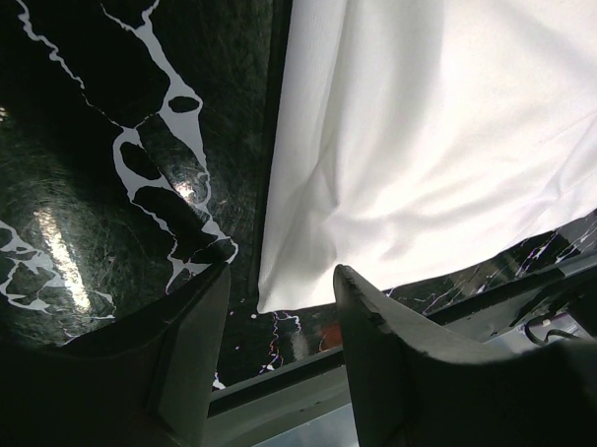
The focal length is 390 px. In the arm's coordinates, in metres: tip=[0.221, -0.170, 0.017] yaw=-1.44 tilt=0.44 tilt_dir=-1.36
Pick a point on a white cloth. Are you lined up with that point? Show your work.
White cloth: at (435, 144)
Spot straight below the gripper: (275, 267)
Error right in the image ≈ 0.057 m
Error up in the image ≈ 0.046 m
Image right, in the arm's axes = (cos(yaw), sin(yaw)) = (cos(-1.44), sin(-1.44)) = (0.130, -0.991)
Image up, in the arm's axes = (-sin(yaw), cos(yaw)) = (0.991, 0.130)
Move = error right × image right + error up × image up = 0.057 × (0.130, -0.991) + 0.046 × (0.991, 0.130) = (0.053, -0.051) m
New position = tip + move = (0.221, -0.170) + (0.053, -0.051) = (0.274, -0.221) m
Length of the move = √(0.053² + (-0.051)²) = 0.074 m
Lined up (within 0.02 m)? 0.074 ≥ 0.02, so no
